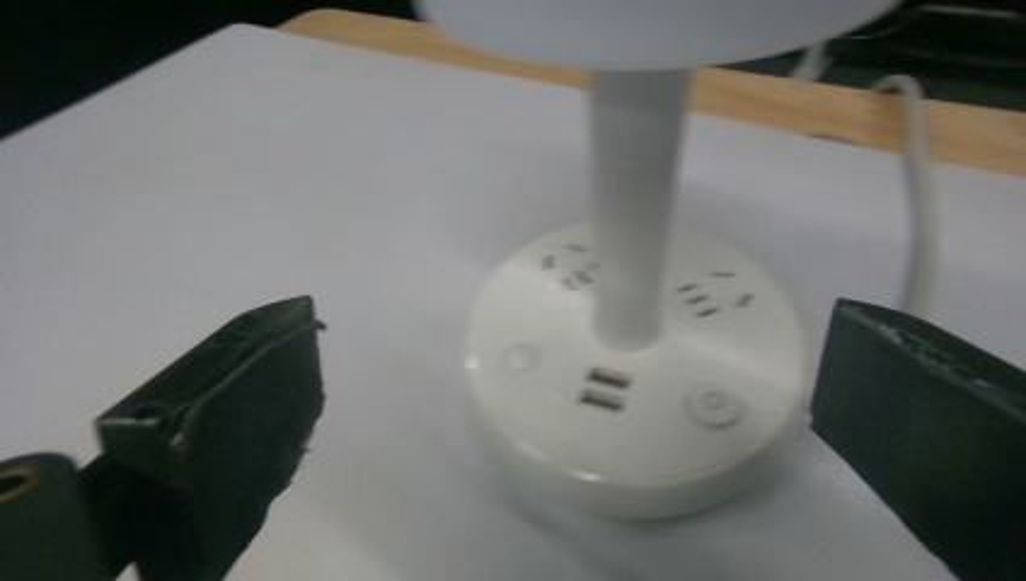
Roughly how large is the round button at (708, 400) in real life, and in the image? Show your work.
Actual span ≈ 1.5 cm
Edge pixels: (695, 386), (732, 424)
Span in pixels = √((732 - 695)² + (424 - 386)²) = 53 px
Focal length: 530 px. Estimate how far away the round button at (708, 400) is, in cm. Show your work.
Distance from the camera = focal length × actual span / span in pixels = 530 × 1.5 / 53 = 15.0 cm
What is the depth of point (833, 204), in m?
0.26
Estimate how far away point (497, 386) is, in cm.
17.6
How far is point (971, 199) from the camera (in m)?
0.25
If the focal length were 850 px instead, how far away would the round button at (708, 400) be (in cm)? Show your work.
Distance from the camera = focal length × actual span / span in pixels = 850 × 1.5 / 53 = 24.1 cm
